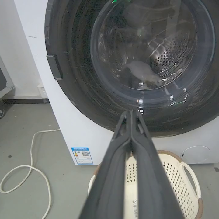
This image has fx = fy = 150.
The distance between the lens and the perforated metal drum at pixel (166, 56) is forty centimetres.
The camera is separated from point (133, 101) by forty-six centimetres.
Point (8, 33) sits ninety-five centimetres from the camera.
